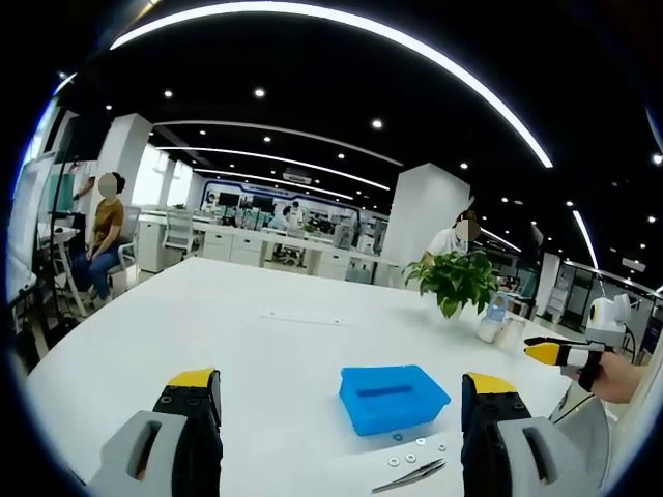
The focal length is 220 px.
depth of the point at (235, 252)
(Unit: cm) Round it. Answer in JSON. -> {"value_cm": 238}
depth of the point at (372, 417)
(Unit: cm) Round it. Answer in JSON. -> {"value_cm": 24}
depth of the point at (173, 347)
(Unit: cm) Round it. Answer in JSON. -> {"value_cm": 31}
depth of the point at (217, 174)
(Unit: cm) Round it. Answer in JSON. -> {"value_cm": 488}
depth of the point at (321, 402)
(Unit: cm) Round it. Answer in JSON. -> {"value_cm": 31}
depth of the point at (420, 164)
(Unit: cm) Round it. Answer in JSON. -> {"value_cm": 333}
